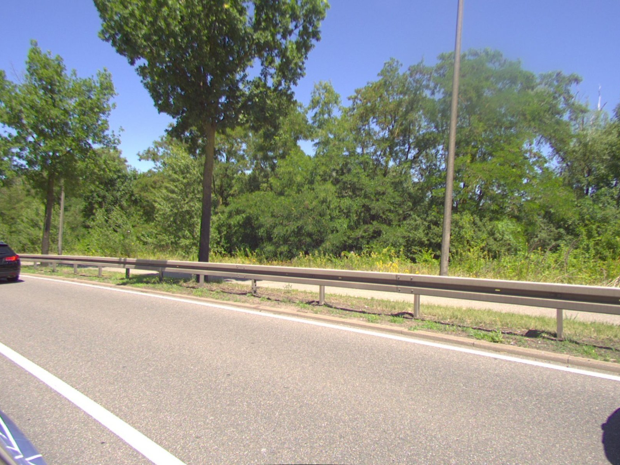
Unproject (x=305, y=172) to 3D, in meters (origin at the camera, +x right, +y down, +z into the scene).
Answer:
(-0.23, -3.41, 22.58)

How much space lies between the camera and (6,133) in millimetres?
16848

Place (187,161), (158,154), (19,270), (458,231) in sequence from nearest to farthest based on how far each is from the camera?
(19,270)
(458,231)
(187,161)
(158,154)

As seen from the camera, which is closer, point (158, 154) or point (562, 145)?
point (562, 145)

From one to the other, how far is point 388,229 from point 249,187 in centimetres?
1688

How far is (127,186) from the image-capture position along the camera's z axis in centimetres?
4389

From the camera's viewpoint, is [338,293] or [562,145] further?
[562,145]

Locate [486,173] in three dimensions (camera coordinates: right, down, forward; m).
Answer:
(7.92, -2.59, 17.42)

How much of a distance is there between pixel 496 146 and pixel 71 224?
3737cm

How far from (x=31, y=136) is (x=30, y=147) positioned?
3.33 feet

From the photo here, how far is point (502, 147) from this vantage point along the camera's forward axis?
1868 cm

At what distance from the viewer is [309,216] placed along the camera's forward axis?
20234mm

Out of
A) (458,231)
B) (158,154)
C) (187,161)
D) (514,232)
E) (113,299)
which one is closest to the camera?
(113,299)

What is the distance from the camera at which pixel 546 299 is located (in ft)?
15.8

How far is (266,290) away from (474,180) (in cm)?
1180

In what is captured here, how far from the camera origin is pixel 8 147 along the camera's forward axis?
18337 mm

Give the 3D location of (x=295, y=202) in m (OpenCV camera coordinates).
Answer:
(-0.76, -1.52, 20.44)

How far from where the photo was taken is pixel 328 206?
20749 millimetres

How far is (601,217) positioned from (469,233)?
7876 mm

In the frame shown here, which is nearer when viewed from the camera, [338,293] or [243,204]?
[338,293]

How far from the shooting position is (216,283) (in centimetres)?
1136

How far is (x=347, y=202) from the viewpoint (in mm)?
21169

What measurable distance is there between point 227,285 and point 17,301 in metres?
4.90
